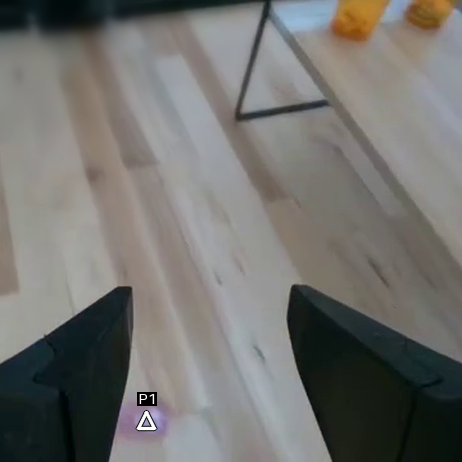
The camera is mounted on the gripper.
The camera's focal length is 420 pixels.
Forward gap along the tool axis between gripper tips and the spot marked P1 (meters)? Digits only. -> 0.159
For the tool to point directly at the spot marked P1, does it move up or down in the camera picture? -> down
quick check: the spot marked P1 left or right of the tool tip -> left
